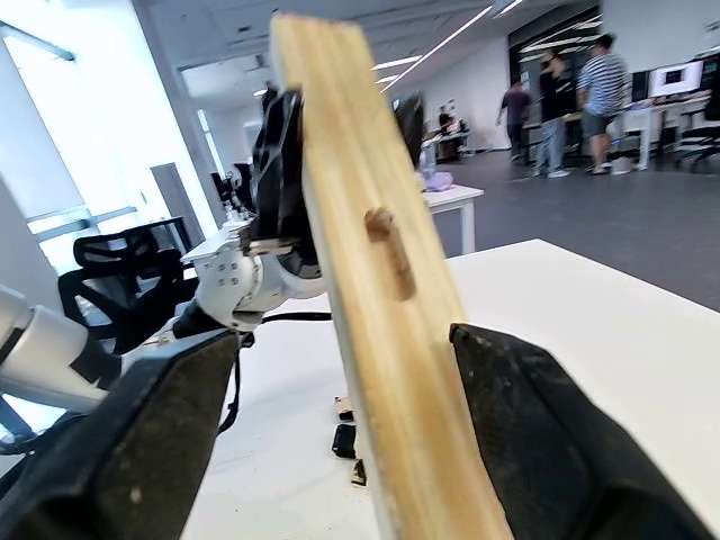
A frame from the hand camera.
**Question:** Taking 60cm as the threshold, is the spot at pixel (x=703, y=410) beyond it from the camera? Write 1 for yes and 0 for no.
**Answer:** 0

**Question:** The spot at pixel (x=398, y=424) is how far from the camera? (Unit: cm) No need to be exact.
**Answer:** 9

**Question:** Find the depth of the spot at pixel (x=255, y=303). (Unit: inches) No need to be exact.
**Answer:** 12

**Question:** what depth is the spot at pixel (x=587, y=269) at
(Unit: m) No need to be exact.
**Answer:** 0.62

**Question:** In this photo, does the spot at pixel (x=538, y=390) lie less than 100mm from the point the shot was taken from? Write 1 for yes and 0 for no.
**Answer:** 1

